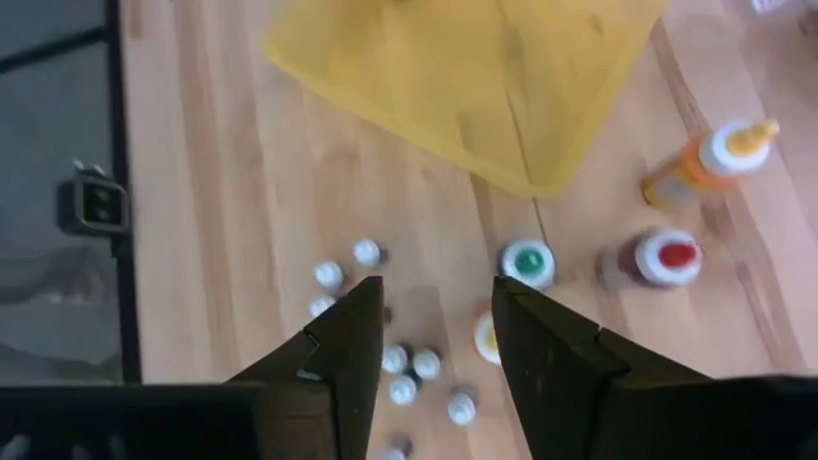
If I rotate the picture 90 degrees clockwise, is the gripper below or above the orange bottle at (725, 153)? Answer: above
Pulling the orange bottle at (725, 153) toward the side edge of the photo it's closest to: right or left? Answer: right
